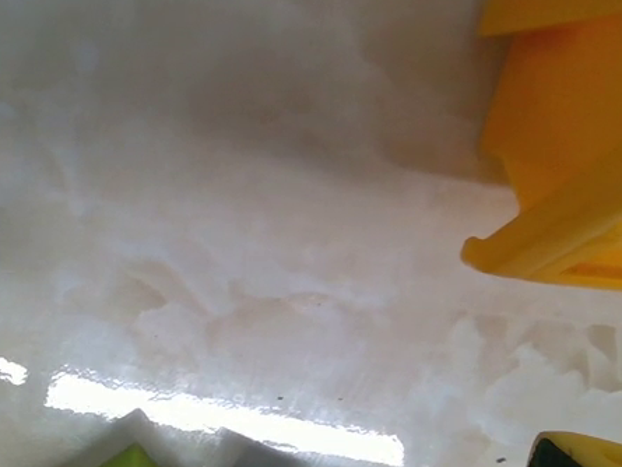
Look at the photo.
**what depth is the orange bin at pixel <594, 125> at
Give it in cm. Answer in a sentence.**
From the viewpoint of this photo, the orange bin at pixel <594, 125> is 10.5 centimetres away.

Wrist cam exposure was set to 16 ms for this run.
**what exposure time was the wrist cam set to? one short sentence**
The exposure time was set to 16 ms.

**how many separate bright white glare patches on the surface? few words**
Two glare patches

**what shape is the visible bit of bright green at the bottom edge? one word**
Triangular

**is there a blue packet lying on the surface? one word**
No

